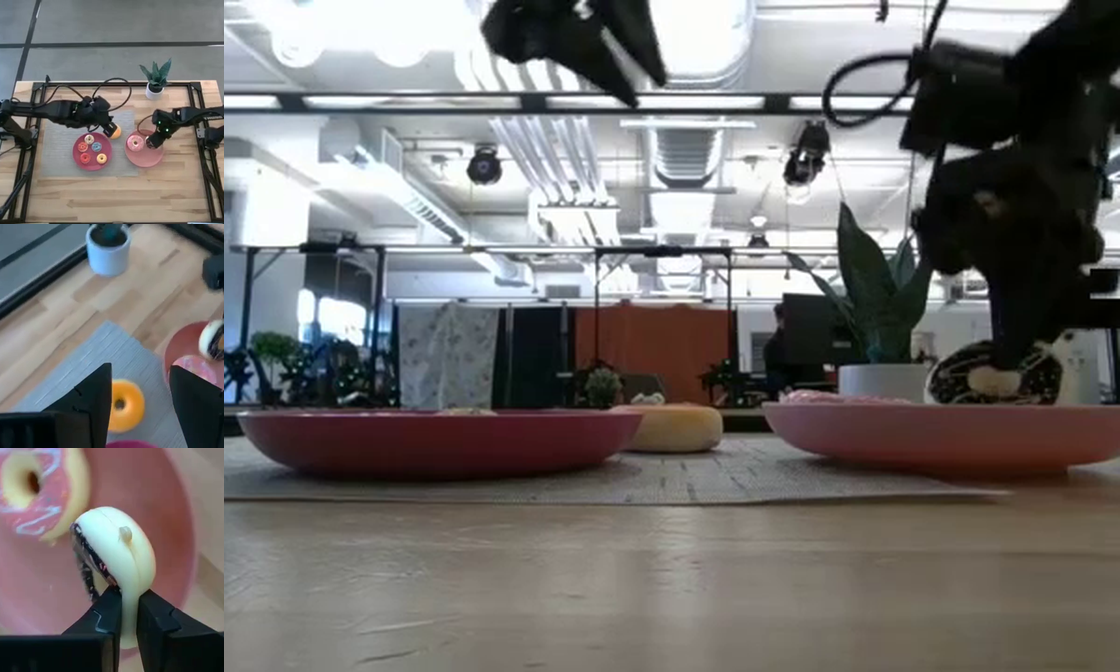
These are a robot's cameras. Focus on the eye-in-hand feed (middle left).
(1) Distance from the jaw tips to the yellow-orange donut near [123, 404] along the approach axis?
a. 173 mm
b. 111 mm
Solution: a
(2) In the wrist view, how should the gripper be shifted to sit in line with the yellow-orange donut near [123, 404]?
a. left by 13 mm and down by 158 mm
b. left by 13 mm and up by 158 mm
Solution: a
